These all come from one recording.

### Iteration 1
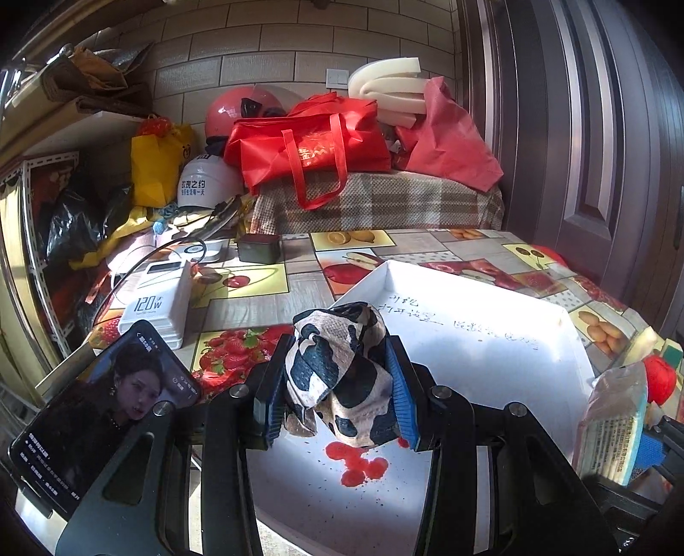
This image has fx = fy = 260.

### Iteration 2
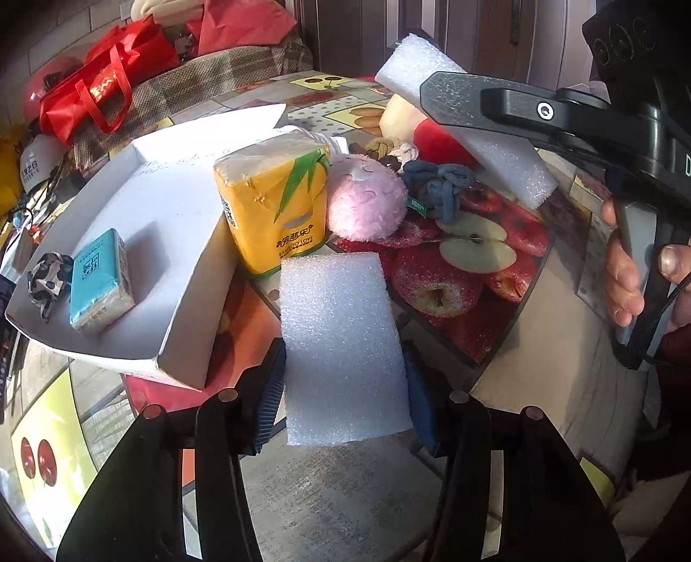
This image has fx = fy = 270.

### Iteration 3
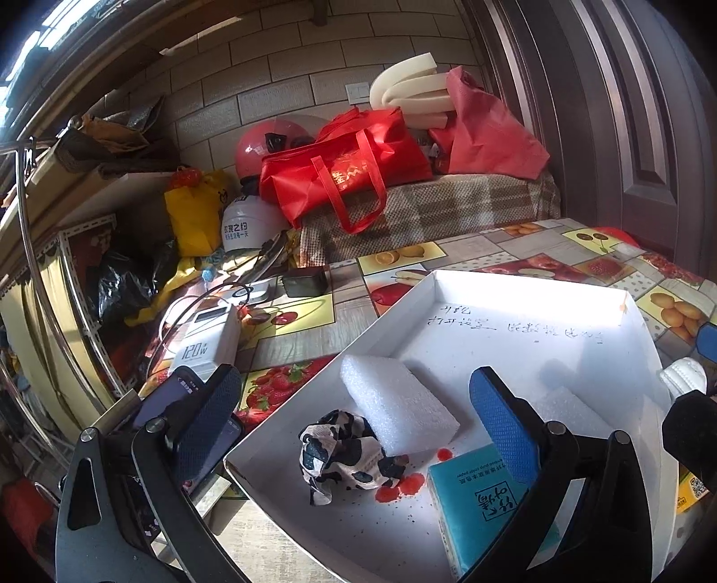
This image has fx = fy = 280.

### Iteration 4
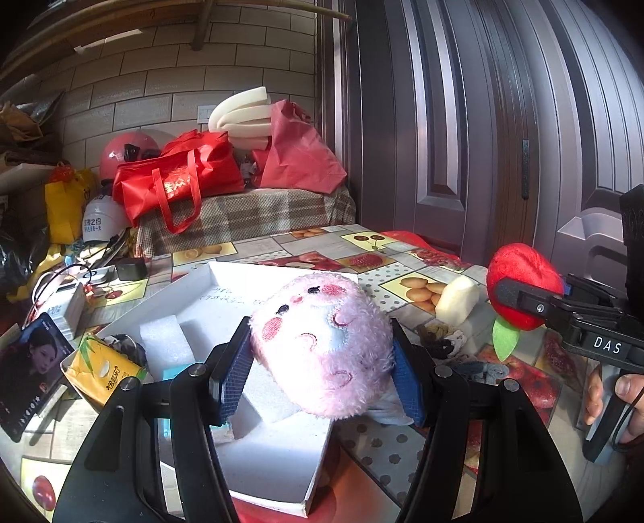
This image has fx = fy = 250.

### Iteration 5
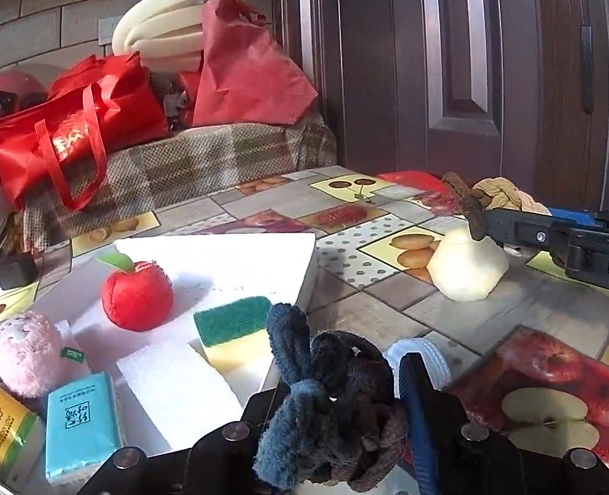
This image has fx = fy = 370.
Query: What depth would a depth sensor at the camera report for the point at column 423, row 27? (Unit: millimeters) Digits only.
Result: 775
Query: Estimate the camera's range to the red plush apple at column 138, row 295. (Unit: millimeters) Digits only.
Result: 282
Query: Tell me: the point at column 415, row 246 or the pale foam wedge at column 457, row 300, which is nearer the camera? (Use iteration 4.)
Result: pale foam wedge at column 457, row 300
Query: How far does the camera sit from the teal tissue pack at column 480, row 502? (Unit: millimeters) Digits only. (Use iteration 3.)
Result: 92
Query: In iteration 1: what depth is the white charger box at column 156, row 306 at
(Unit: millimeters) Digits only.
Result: 218
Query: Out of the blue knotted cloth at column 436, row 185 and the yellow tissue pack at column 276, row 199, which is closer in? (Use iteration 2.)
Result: yellow tissue pack
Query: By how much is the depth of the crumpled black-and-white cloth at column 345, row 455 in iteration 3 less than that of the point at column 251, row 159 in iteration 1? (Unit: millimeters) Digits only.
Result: 419
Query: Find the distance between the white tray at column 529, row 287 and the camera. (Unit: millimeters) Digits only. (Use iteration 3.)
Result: 261
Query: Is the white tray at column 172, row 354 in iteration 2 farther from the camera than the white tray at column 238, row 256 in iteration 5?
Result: No
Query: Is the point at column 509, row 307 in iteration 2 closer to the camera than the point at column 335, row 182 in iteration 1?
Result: Yes
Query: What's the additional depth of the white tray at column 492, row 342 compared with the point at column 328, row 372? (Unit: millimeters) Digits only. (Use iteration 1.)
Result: 165
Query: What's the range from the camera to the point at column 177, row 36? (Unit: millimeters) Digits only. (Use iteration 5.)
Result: 716
